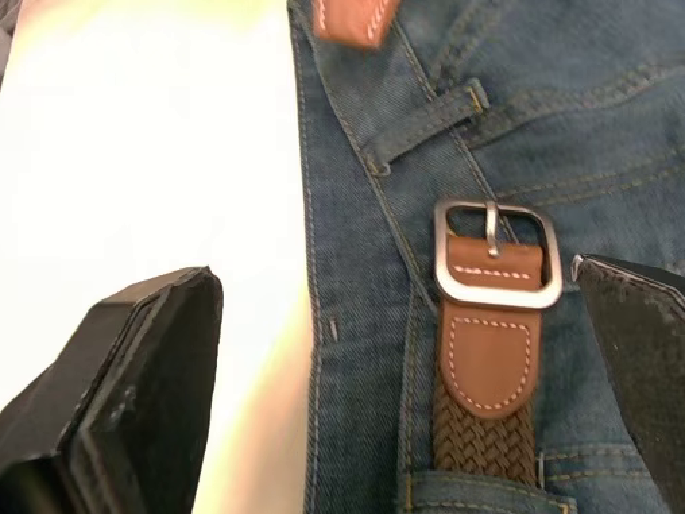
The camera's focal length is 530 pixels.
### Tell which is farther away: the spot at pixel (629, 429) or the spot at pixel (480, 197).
the spot at pixel (480, 197)

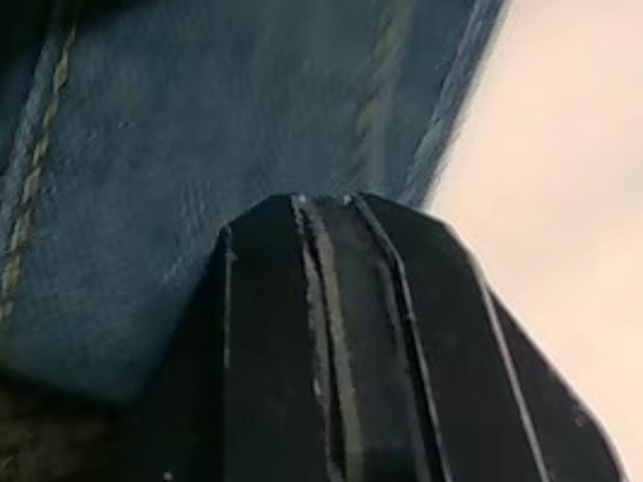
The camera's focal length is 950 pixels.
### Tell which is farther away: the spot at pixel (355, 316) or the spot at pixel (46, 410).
the spot at pixel (46, 410)

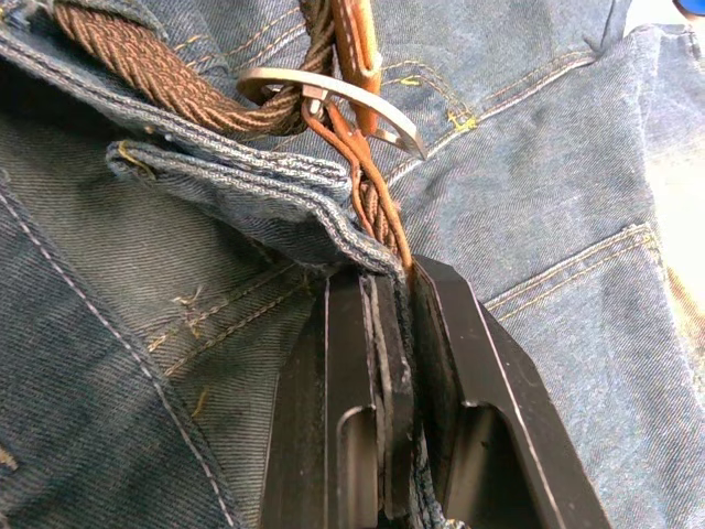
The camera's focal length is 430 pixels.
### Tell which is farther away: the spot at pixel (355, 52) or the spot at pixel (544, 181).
the spot at pixel (544, 181)

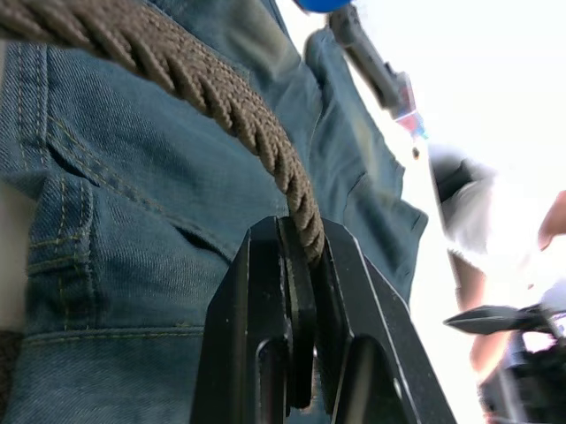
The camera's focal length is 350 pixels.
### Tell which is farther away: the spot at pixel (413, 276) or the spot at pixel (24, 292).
the spot at pixel (413, 276)

